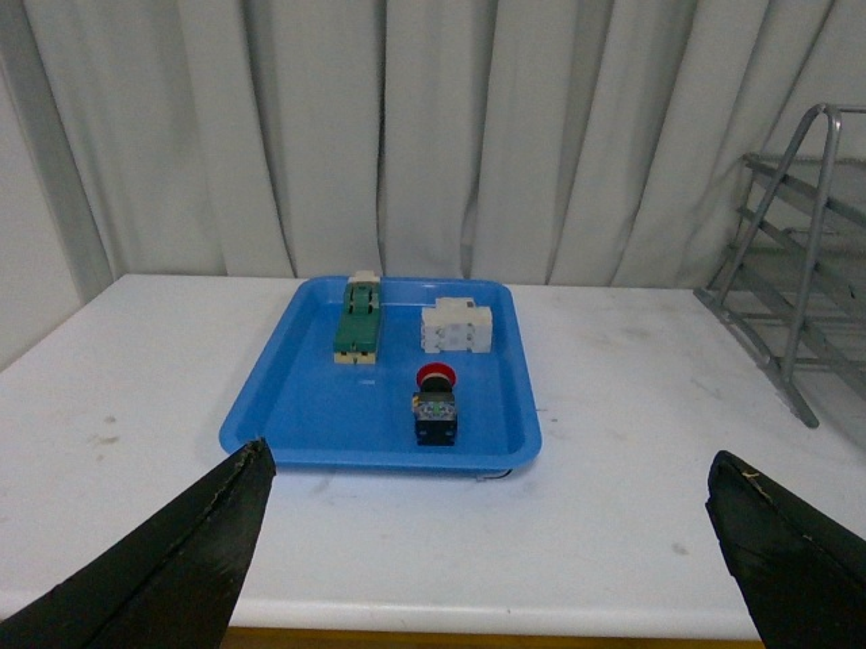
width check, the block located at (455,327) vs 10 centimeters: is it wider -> no
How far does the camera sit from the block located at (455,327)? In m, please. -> It's 0.582 meters away.
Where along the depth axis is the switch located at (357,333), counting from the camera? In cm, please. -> Somewhere near 57.2 centimeters.
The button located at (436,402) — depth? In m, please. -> Somewhere near 0.471 meters.
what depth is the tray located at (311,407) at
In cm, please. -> About 50.9 centimeters.
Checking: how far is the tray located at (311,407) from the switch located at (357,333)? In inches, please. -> Close to 4.0 inches.
